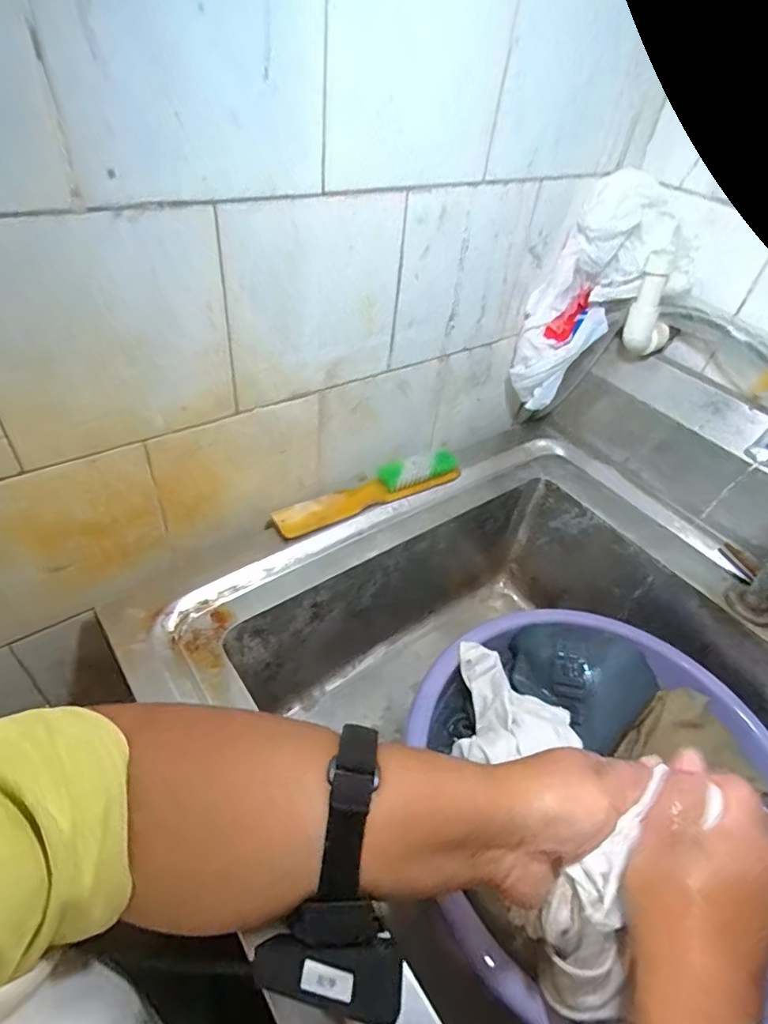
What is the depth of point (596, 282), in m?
0.484
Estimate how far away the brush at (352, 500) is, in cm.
52.5
